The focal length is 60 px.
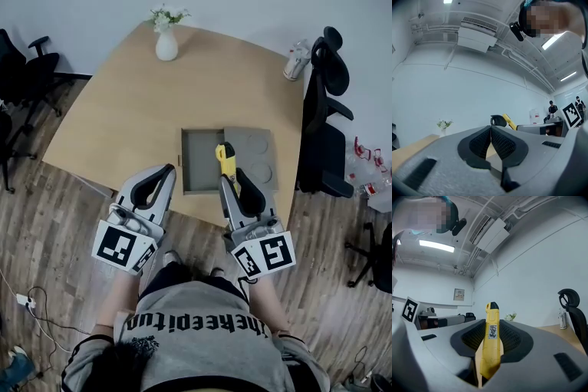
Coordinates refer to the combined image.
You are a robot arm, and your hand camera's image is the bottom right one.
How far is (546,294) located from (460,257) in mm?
3014

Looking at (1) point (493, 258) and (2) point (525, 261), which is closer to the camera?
(2) point (525, 261)

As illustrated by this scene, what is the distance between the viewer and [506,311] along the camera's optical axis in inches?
47.46

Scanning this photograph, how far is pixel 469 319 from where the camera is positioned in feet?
6.490

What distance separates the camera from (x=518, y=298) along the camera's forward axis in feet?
3.303

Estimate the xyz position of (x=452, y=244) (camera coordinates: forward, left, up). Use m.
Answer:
(1.525, 1.414, 1.802)

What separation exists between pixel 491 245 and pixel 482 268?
3.587ft

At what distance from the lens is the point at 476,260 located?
2357mm

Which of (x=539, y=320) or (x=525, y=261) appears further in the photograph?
(x=525, y=261)

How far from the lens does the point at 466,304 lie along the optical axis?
2621mm

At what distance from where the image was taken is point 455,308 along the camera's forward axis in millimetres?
2339

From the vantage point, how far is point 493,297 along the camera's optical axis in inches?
64.38

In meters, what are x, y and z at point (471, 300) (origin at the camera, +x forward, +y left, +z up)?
(2.815, 0.927, -0.336)

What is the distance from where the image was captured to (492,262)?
176.1cm

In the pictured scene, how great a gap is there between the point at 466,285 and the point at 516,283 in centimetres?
249.8

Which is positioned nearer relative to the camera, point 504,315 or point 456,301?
point 504,315

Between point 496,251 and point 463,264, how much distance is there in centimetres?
168.5

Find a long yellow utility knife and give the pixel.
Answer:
(491, 343)
